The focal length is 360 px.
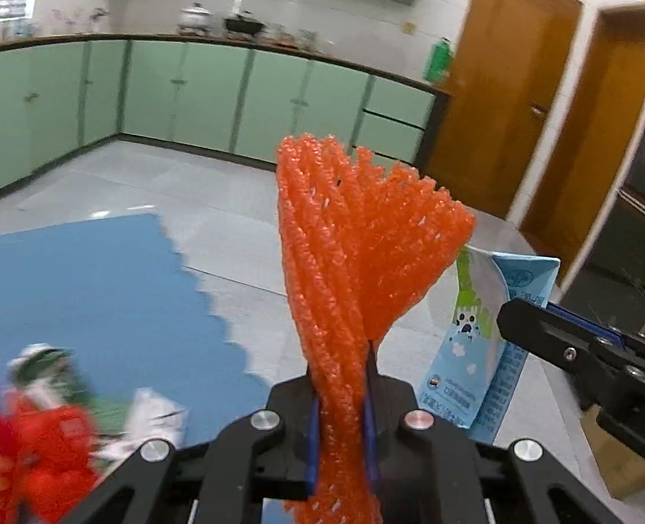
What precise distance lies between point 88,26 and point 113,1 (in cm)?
39.8

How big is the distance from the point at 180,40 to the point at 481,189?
8.058ft

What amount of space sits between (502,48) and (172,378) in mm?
2814

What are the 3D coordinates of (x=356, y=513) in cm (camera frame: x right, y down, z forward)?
(0.9, 7.2, 8.4)

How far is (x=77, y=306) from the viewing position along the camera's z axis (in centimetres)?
28.7

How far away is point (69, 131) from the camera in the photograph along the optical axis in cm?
164.1

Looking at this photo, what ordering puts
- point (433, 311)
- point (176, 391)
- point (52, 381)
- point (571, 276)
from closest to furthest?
point (52, 381) < point (176, 391) < point (433, 311) < point (571, 276)

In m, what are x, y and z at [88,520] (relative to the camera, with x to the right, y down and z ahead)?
(-0.044, 0.046, 0.041)

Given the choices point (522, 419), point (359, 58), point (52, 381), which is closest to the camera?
point (52, 381)

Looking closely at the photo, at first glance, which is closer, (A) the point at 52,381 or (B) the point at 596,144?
(A) the point at 52,381

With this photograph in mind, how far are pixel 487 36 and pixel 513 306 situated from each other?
107.92 inches

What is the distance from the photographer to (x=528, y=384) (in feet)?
3.511

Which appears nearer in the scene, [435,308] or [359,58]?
[435,308]

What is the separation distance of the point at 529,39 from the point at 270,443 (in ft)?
9.704

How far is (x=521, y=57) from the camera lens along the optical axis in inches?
79.55

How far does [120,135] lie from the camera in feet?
7.206

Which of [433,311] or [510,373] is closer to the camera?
[510,373]

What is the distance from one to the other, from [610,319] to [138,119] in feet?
9.403

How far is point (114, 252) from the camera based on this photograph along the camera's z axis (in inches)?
14.41

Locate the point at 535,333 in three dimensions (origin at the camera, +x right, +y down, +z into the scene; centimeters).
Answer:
(7.0, 2.4, 10.1)

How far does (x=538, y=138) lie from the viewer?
2.306m

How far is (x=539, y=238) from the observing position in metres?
2.495

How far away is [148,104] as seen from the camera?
2054 millimetres
